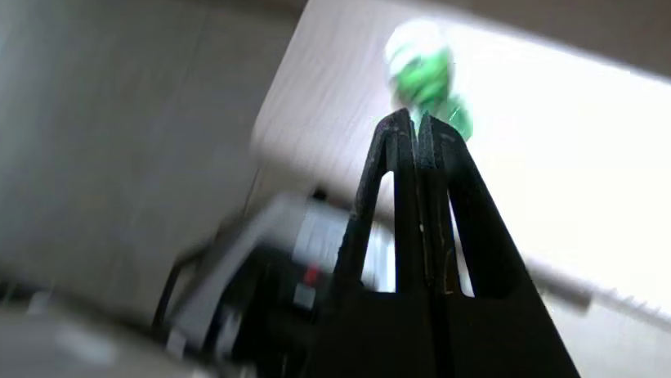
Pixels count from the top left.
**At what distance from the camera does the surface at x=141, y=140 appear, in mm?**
Around 1436 mm

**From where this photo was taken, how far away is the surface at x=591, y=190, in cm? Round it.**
Around 46 cm

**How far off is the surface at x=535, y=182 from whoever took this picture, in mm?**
Around 474 mm

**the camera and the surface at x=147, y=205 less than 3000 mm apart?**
Yes

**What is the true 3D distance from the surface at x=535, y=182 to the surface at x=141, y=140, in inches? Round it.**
Around 47 in

